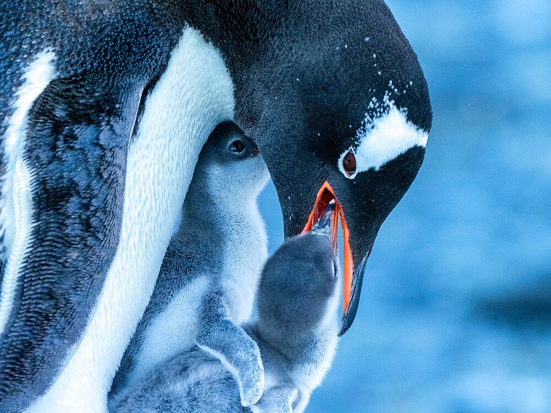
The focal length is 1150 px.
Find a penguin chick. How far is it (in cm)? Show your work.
Pixel: (208, 272)
Endpoints: (115, 406), (241, 131)
Span in pixels = √((241 - 115)² + (406 - 131)²) = 302 px
Real span ≈ 16.0 cm
Depth = focal length · real span / span in pixels = 1150 · 16.0 / 302 = 60.9 cm
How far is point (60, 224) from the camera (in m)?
0.51
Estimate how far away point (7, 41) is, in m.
0.54
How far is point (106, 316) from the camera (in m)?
0.57
